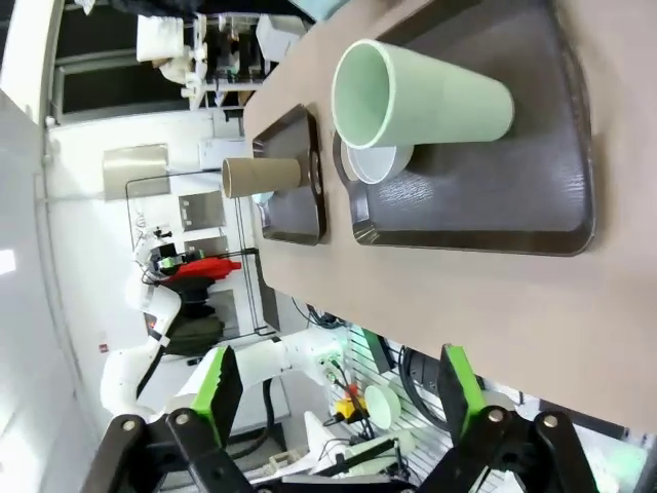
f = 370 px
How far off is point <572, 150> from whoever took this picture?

~27.0 cm.

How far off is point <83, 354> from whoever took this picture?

~359.5 cm.

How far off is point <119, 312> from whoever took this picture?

~379.7 cm.

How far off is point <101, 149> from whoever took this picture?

~361.2 cm.

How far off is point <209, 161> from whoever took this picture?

~411.5 cm.

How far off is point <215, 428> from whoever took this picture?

~9.6 cm.

